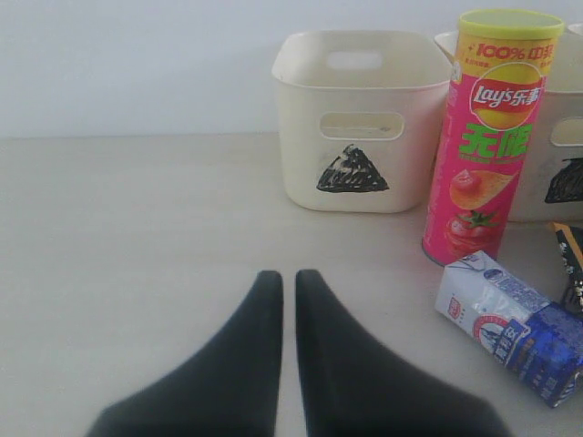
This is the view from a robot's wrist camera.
[request] Should the end effector go left or right so it's aligned with the pink tube? Tell me briefly.
[reply] Measured against the claw, the pink tube lies right.
[request] How far ahead along the tool axis is the pink tube from the TCP, in mm? Answer in a sentence.
[reply] The remaining forward travel before the fingers are even with the pink tube is 237 mm.
